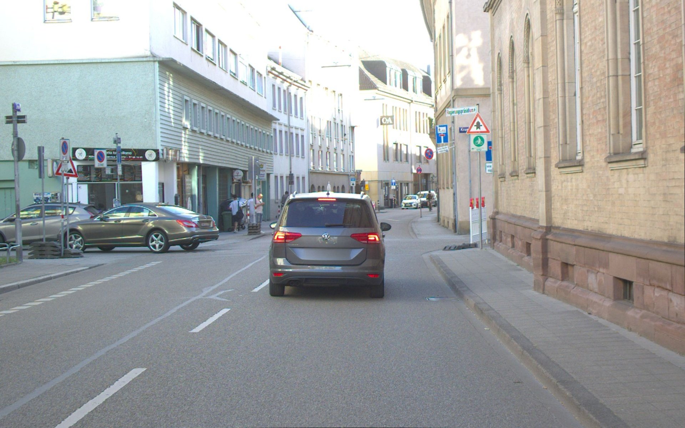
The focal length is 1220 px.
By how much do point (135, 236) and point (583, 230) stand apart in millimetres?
21153

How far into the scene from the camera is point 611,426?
792cm

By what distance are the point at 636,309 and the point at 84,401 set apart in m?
6.11

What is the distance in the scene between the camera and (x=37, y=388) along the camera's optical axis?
31.7 feet

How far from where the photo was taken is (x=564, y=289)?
16170 mm

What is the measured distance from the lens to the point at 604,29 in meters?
14.3

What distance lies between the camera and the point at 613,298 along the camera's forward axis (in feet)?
45.1

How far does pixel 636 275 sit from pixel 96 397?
6045 mm

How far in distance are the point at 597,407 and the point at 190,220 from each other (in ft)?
85.7

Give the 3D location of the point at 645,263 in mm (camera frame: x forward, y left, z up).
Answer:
(12300, -3071, -533)

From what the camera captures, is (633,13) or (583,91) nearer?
(633,13)

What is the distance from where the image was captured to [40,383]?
9.99 m

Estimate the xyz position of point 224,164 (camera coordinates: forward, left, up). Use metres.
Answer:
(56.50, 5.36, 2.08)

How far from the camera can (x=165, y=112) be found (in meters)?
42.4

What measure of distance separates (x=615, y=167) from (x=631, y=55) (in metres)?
1.28

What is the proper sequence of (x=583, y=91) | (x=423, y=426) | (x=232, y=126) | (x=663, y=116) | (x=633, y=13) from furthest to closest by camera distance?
(x=232, y=126)
(x=583, y=91)
(x=633, y=13)
(x=663, y=116)
(x=423, y=426)

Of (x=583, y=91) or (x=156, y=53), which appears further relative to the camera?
(x=156, y=53)

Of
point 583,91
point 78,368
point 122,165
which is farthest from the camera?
point 122,165

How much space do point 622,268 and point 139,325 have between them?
564cm

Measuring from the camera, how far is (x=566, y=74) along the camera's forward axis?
647 inches

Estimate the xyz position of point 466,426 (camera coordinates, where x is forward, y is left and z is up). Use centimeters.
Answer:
(828, -86, -146)

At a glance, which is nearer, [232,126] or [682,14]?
[682,14]

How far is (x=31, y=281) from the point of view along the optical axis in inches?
907
